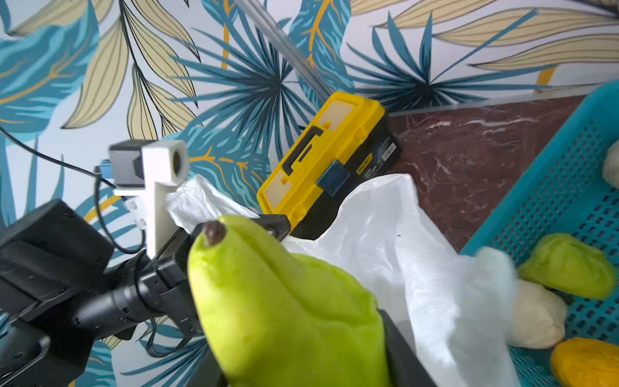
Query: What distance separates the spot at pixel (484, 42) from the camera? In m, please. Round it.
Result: Close to 0.45 m.
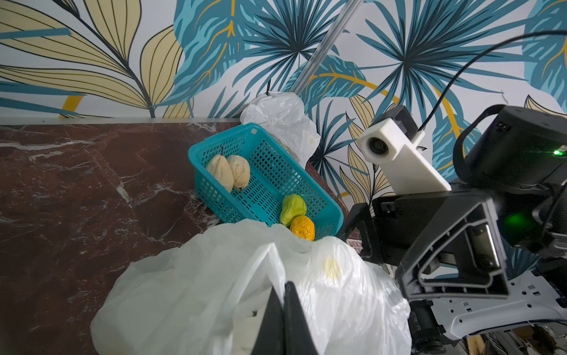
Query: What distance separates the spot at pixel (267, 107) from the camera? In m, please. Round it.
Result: Close to 0.71 m.
